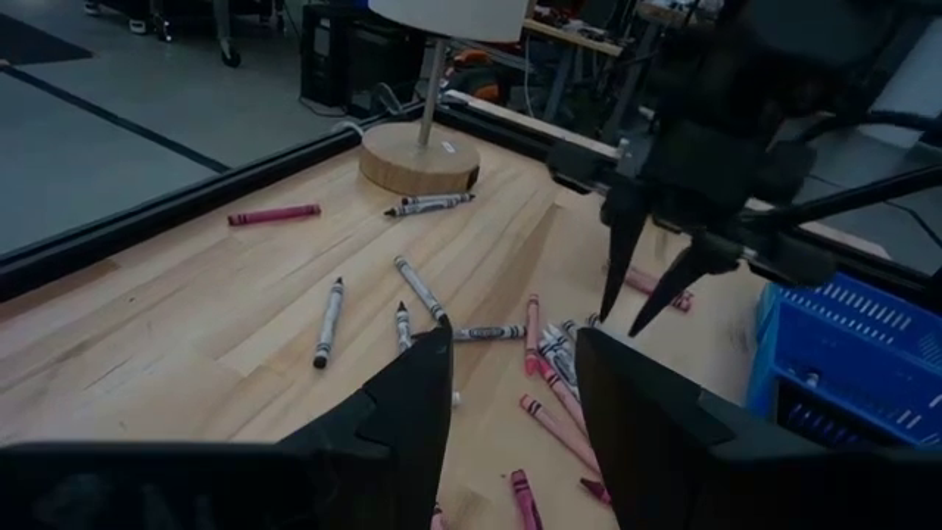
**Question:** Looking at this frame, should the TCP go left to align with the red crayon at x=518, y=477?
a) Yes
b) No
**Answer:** b

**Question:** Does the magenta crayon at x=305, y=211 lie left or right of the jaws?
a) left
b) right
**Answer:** a

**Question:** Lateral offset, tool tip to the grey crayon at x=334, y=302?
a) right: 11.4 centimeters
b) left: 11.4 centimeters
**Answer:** b

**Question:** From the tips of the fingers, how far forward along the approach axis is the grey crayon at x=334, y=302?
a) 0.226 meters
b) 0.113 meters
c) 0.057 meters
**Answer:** a

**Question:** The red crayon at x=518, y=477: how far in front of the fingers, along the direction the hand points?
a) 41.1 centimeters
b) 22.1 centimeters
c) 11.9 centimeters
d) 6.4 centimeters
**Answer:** c

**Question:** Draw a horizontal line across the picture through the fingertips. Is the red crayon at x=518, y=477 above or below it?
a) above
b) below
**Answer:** b

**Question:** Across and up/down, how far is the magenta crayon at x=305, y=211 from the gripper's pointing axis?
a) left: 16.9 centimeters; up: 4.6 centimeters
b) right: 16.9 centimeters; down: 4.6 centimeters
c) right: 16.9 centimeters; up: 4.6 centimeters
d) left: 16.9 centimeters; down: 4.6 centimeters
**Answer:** d

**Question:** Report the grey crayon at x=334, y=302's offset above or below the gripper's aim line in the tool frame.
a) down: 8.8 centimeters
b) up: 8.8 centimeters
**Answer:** a

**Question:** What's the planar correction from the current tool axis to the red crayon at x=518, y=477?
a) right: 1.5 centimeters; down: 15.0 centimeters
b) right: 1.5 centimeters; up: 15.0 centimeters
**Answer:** a

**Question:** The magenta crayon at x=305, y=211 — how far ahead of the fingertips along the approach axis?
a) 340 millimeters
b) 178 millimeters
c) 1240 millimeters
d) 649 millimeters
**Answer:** a

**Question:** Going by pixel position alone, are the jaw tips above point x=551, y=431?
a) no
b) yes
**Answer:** b

